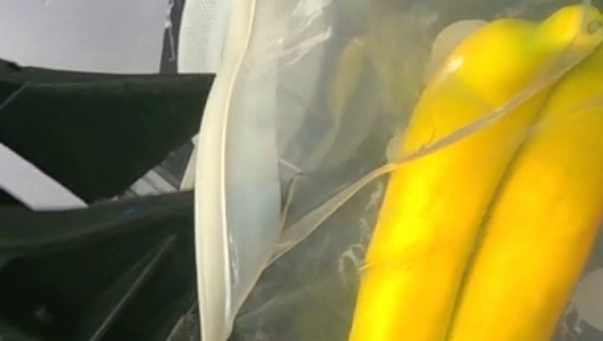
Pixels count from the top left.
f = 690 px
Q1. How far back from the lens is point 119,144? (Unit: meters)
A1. 0.256 meters

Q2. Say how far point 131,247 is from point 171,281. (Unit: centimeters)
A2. 1.8 centimeters

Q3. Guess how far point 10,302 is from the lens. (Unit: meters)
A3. 0.183 meters

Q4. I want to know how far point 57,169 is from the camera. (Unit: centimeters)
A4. 25.3 centimeters

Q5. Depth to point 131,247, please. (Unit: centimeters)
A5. 19.2 centimeters

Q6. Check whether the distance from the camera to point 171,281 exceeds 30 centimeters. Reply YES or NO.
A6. NO

